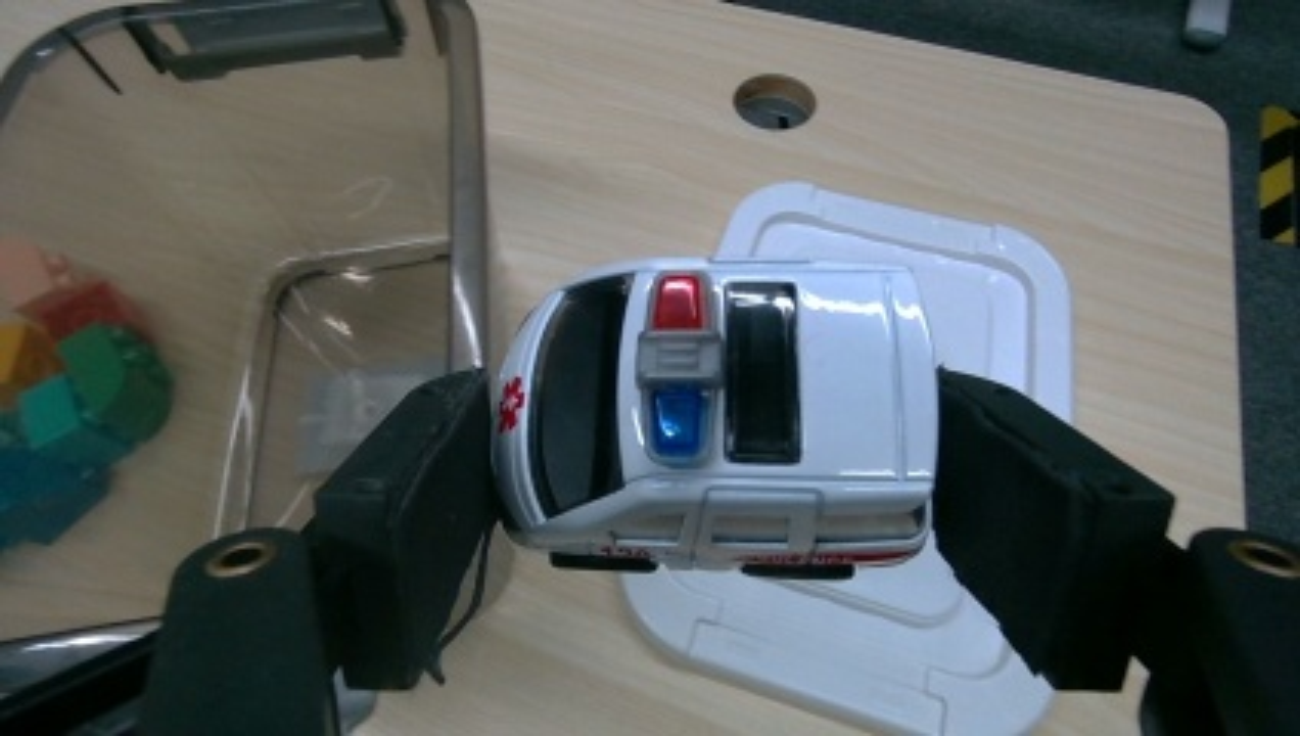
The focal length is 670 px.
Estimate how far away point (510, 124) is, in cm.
39.6
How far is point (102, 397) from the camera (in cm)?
28.3
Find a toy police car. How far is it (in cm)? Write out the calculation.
Position in the image: (715, 443)
Edges: (498, 410), (936, 422)
Span in the image = √((936 − 498)² + (422 − 410)²) = 438 px
Actual span ≈ 5.6 cm
Depth = focal length × actual span / span in the image = 670 × 5.6 / 438 = 8.6 cm
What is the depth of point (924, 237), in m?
0.339
